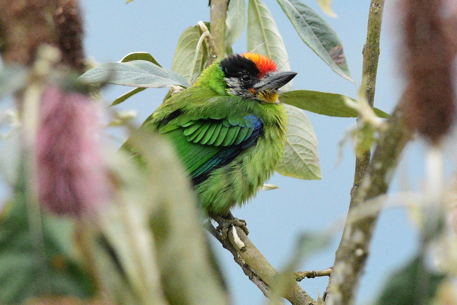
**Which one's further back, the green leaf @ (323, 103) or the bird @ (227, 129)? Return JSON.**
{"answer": "bird"}

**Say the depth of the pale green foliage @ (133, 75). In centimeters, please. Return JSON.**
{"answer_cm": 53.4}

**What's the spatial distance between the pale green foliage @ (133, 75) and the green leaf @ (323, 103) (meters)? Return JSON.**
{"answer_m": 0.140}

